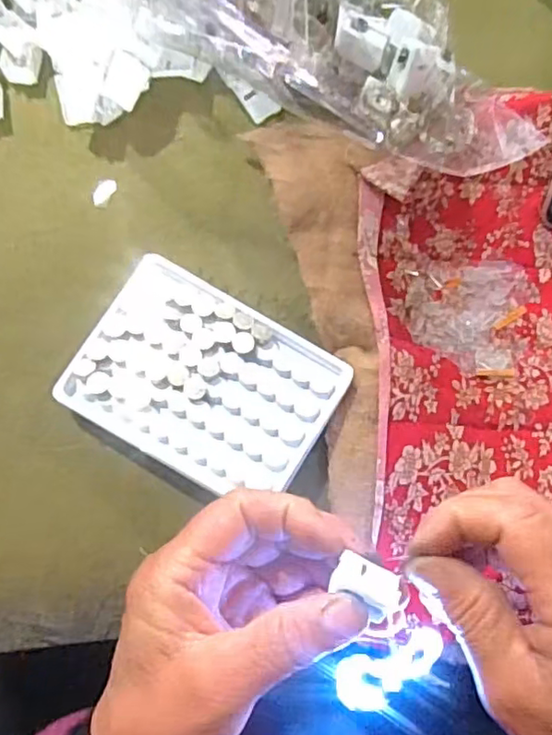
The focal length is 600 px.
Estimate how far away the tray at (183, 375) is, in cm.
32.1
